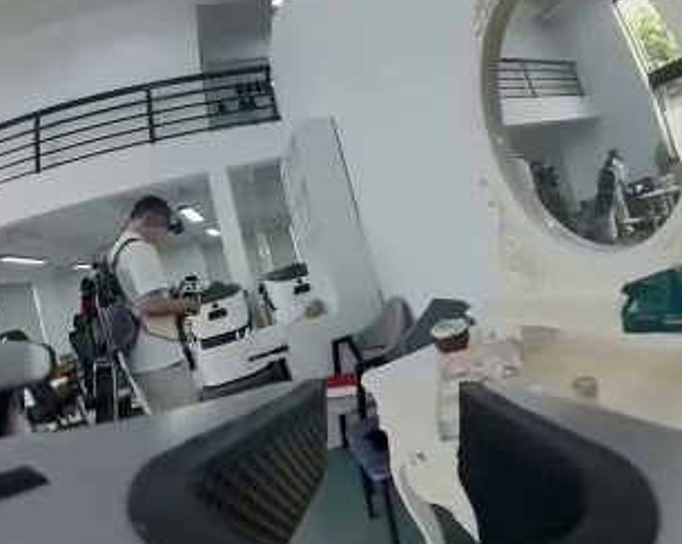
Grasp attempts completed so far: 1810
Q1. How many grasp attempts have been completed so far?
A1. 1810 grasp attempts

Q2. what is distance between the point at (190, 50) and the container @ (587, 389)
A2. About 4.952 m apart.

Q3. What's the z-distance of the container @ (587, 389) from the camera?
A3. The depth is 0.452 m.

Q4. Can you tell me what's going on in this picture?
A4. A person wearing a headset and a backpack stands by white equipment in a bright indoor space, with chairs and a pale dressing table with an oval mirror nearby, seen past two dark gripper jaws.

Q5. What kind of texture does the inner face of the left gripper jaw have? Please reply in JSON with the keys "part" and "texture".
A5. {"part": "left gripper jaw", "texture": "ridged"}

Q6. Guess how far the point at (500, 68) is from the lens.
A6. Roughly 0.606 m.

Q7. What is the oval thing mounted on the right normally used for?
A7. It is a mirror, normally used for looking at your own reflection.

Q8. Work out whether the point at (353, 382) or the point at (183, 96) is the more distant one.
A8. Probably the point at (183, 96).

